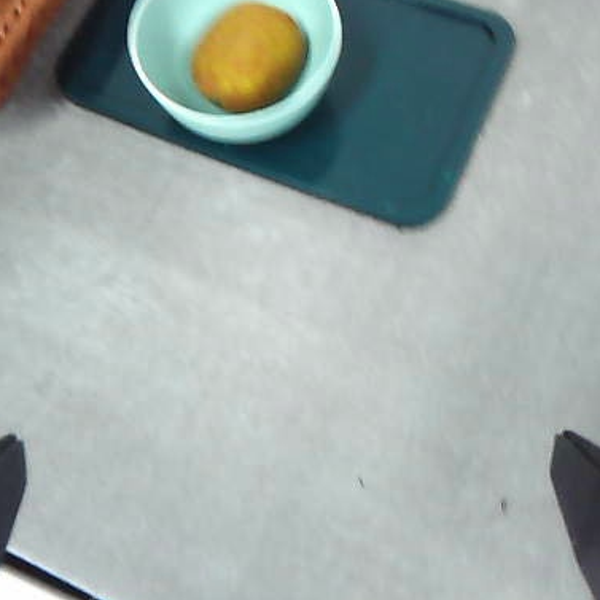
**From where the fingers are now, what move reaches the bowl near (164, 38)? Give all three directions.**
Should be 7.4 cm to the left, 5.3 cm up and 34.9 cm forward.

